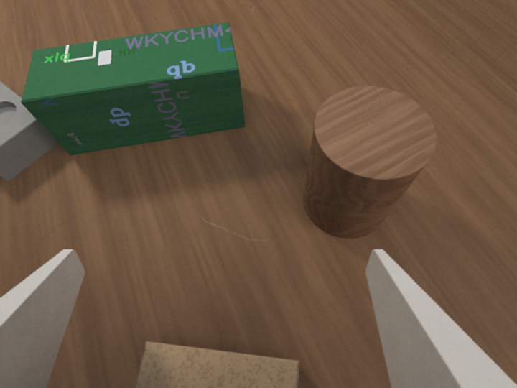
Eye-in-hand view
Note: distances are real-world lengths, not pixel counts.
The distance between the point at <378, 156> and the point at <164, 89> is 11.4cm.
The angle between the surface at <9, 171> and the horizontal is 90°.
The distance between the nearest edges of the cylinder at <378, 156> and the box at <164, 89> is 5.4cm.
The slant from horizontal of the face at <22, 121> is 0°.
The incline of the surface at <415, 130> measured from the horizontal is 0°.
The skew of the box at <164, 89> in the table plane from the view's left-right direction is 10°.
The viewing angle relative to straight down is 29°.
